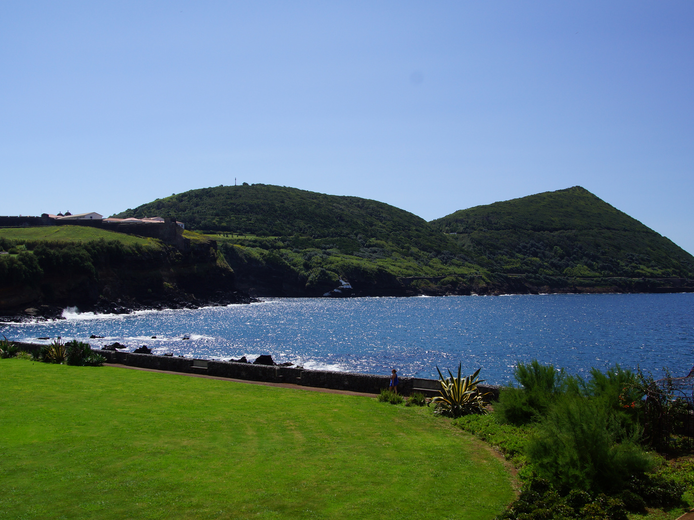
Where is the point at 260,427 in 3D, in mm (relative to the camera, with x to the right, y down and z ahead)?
(-2032, 3933, 12548)

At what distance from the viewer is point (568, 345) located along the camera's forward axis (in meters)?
53.5

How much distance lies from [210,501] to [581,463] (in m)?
6.20

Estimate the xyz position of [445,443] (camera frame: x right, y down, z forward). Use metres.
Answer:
(2.20, 4.11, 12.05)

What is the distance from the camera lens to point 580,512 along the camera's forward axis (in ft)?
27.3

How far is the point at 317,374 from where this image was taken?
62.3 ft

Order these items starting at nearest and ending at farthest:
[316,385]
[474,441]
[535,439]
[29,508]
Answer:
[29,508]
[535,439]
[474,441]
[316,385]

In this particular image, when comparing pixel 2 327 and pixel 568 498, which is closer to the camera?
pixel 568 498

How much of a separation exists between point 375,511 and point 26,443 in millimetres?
7014

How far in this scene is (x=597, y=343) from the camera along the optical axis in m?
55.7

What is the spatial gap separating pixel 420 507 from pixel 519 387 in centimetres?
770

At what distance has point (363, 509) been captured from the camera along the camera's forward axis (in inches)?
319

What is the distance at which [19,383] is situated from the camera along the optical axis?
16.3 metres

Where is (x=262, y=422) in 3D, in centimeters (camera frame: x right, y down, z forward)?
(-206, 396, 1301)

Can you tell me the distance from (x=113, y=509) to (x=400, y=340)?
4929cm

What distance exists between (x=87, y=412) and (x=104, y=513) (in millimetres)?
6287

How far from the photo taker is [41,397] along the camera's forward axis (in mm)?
14465

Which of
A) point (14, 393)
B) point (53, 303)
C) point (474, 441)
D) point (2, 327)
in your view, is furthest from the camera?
point (53, 303)

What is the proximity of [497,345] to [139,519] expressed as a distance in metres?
48.9

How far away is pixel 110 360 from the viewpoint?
2309 cm

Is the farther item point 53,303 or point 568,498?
point 53,303

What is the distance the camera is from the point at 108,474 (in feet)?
29.3

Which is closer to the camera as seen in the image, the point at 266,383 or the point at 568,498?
the point at 568,498
